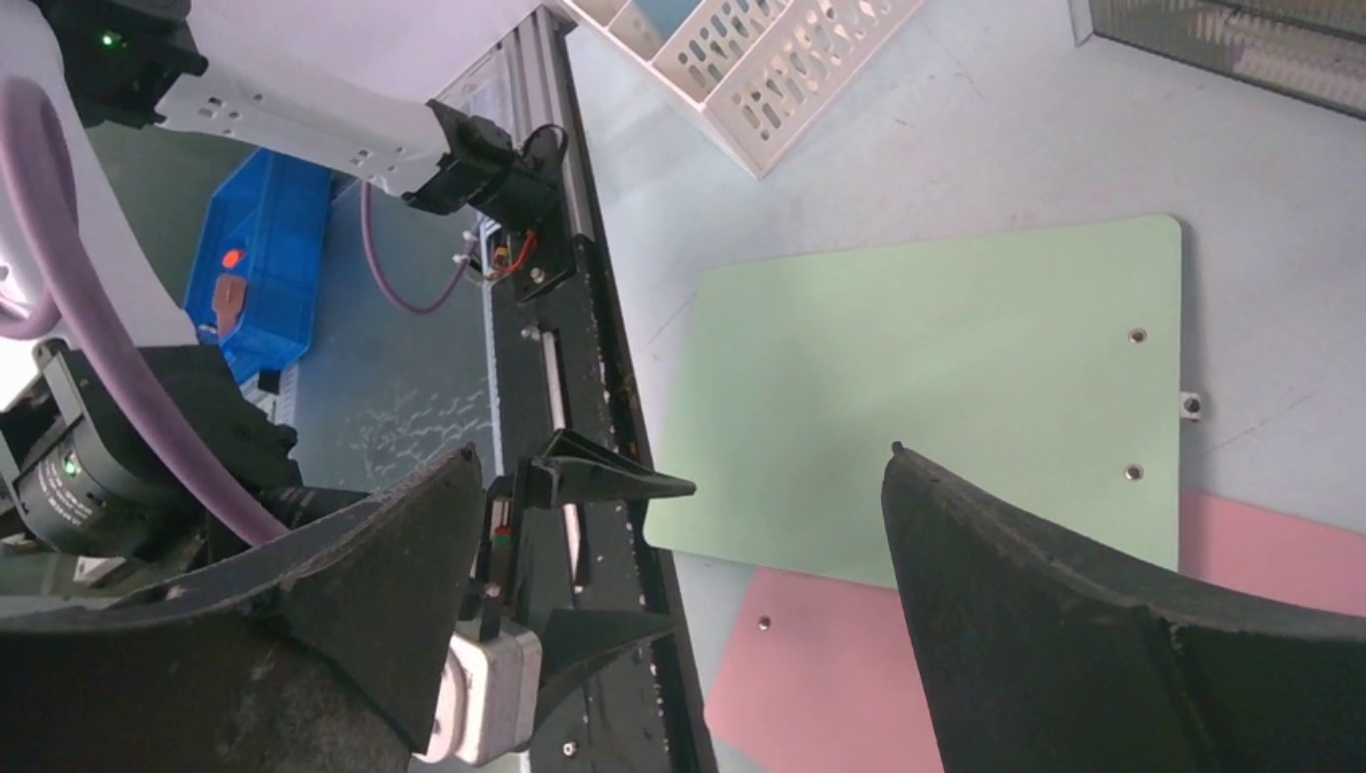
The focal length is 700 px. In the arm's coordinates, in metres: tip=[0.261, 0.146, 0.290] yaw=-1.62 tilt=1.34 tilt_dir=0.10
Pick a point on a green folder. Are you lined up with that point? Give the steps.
Green folder: at (983, 350)
Going straight down, the gripper lands at: (966, 592)
Offset right in the image ~ 0.030 m
Offset up in the image ~ 0.134 m
Image right, in the arm's axes = (cos(yaw), sin(yaw)) = (cos(-1.62), sin(-1.62)) = (-0.049, -0.999)
Image up, in the arm's axes = (-sin(yaw), cos(yaw)) = (0.999, -0.049)
Move = offset right * image right + offset up * image up = 0.030 * (-0.049, -0.999) + 0.134 * (0.999, -0.049) = (0.132, -0.037) m
Goal = tip + move = (0.261, 0.146) + (0.132, -0.037) = (0.393, 0.109) m
Distance to move = sqrt(0.132**2 + (-0.037)**2) = 0.137 m
Lined up (within 0.02 m)? 0.137 >= 0.02, so no
